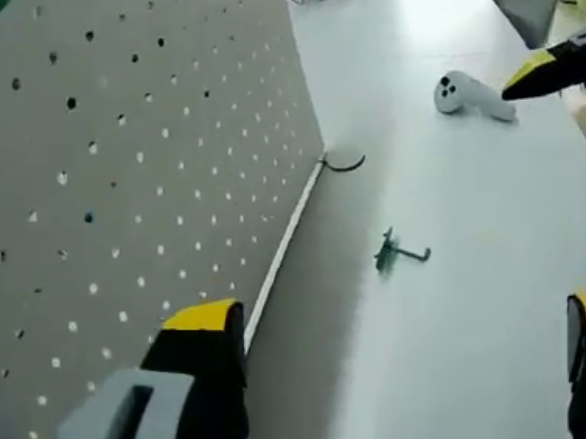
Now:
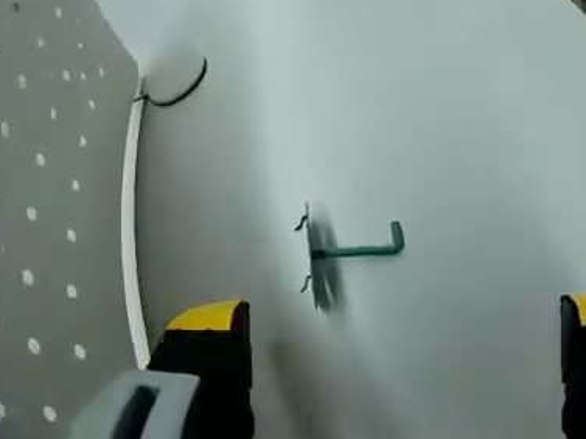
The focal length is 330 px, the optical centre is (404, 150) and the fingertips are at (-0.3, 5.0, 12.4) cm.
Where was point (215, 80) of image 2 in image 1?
[367, 168]
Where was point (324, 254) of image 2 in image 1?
[389, 248]
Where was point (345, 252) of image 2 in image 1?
[400, 250]
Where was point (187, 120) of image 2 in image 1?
[346, 184]
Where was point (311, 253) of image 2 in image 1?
[384, 244]
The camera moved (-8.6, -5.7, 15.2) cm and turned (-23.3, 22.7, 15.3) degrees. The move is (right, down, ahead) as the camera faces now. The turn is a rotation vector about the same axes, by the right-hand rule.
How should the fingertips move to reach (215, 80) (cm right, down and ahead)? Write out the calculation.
In image 1: (367, 168)
Lens distortion: too large to triangulate
Estimated depth: about 18.9 cm
Right of the camera: about -12.5 cm
Down from the camera: about -4.6 cm
Offset = (right, down, depth) - fingertips = (-12.5, -4.6, 18.9) - (-0.3, 5.0, 12.4) = (-12.2, -9.6, 6.5) cm
Between the fingers? no
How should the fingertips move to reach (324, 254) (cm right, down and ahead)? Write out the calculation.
In image 1: (389, 248)
Lens distortion: small
With the camera's turn undone = (389, 248) rotated by (23.3, -22.7, -15.3) degrees = (262, 132)
Disparity in y = 132 - 254 = -122 px
Pixels from centre = 132 - 150 = -18 px
Depth = (focal length * move down - pixels from centre * move ahead) / disparity = (330 * (-5.7) - (-18) * 15.2) / (-122) = (-1881 - (-273.6)) / (-122) = -1607.4 / (-122) = 13.2 cm
Right of the camera: about -3.4 cm
Down from the camera: about 4.4 cm
Offset = (right, down, depth) - fingertips = (-3.4, 4.4, 13.2) - (-0.3, 5.0, 12.4) = (-3.1, -0.6, 0.8) cm
Between the fingers? maybe
